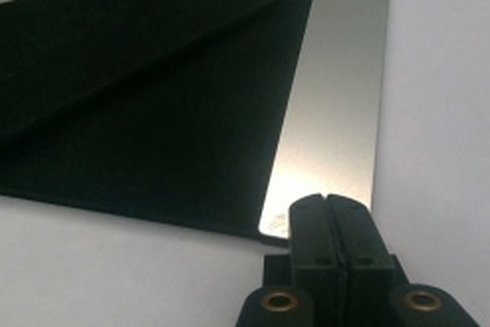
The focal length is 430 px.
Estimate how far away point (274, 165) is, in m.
0.111
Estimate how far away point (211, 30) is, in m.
0.146
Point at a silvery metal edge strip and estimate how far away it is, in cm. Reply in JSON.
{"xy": [322, 165], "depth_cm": 11.2}
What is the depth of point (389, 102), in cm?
14.5
